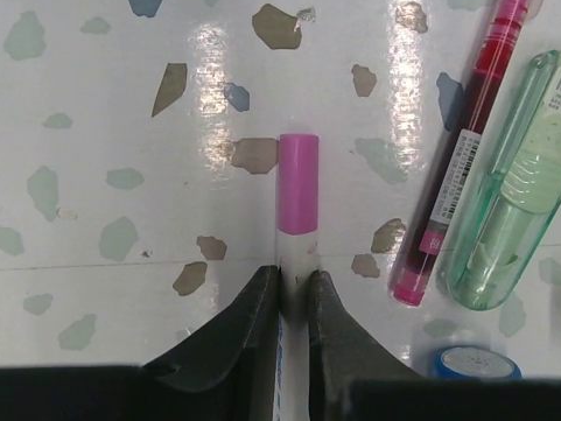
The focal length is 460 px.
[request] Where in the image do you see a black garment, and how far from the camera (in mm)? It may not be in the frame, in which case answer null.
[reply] null
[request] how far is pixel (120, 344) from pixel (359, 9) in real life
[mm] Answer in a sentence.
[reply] Between pixel (359, 9) and pixel (120, 344), the distance is 135mm.
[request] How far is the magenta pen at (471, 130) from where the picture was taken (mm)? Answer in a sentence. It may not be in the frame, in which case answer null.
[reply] From the lens, the magenta pen at (471, 130) is about 135mm away.
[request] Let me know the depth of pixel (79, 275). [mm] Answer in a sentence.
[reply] In camera coordinates, pixel (79, 275) has a depth of 155mm.
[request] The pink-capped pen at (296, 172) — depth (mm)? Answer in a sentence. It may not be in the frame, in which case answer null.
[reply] The camera's distance to the pink-capped pen at (296, 172) comes out to 138mm.
